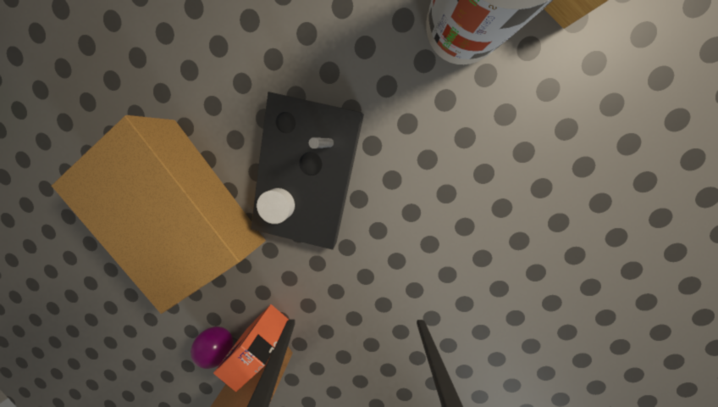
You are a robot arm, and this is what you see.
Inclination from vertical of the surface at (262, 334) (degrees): 0 degrees
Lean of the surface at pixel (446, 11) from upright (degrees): 0 degrees
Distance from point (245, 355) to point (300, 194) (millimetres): 147 mm
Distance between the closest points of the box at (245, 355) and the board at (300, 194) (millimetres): 87 mm
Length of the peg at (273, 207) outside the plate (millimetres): 13 mm
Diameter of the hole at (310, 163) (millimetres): 20 mm
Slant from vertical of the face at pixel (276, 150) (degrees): 90 degrees
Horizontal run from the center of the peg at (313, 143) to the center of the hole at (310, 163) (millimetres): 25 mm
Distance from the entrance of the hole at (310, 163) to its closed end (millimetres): 8 mm
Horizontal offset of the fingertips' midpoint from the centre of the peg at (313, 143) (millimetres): 116 mm
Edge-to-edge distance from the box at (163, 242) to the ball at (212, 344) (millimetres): 44 mm
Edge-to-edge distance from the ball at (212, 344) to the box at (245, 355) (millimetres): 12 mm
